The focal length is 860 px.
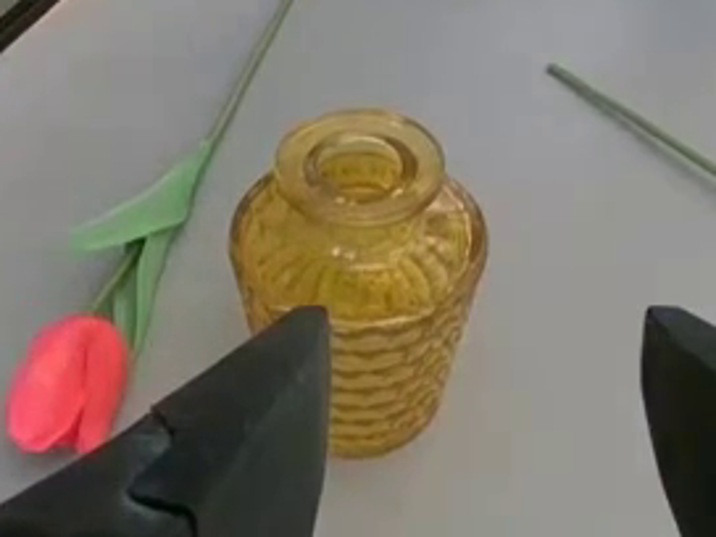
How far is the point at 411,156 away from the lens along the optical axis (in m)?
0.223

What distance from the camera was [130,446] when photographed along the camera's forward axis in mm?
71

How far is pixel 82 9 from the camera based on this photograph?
45.1 cm

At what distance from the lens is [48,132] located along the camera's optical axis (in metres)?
0.382

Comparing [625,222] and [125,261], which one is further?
[625,222]

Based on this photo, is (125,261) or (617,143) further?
(617,143)

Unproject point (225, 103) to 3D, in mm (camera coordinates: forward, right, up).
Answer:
(399, -62, 78)

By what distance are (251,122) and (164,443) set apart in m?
0.332

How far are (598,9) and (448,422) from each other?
11.27 inches

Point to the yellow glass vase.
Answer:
(351, 275)

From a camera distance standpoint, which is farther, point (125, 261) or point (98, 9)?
point (98, 9)

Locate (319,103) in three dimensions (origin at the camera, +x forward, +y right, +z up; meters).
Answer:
(0.401, -0.018, 0.078)

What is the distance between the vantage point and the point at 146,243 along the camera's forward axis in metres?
0.323

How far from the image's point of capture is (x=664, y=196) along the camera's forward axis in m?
0.362

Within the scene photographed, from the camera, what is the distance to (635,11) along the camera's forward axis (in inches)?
18.20

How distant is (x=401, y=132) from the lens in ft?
0.750

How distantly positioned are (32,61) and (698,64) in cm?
33.8
